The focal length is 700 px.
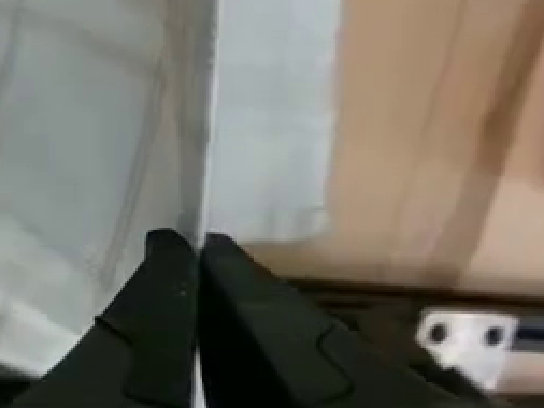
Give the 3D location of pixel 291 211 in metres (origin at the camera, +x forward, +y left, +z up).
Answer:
(0.299, -0.007, -0.003)

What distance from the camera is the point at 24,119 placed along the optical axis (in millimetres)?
230

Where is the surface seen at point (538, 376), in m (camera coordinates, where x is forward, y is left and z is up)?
(0.382, -0.130, -0.085)

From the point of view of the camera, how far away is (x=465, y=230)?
0.340 meters

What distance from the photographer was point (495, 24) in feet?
1.012

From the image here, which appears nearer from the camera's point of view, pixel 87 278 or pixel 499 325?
pixel 87 278

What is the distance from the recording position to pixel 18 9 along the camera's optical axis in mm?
222

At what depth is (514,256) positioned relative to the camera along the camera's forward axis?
1.176 feet

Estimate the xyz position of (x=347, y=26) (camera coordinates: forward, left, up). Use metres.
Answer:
(0.280, -0.029, 0.070)

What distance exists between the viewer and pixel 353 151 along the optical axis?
30.1cm

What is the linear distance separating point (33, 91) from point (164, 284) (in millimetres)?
167

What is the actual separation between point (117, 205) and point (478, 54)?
0.553ft

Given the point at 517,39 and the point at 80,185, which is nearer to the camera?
the point at 80,185

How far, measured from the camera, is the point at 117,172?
0.791 ft

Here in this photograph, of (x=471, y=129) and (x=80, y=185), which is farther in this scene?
(x=471, y=129)

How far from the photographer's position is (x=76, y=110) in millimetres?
234

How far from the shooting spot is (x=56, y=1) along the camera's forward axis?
0.736ft

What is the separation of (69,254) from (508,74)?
0.668 feet

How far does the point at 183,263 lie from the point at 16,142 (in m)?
0.159

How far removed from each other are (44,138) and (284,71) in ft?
0.323
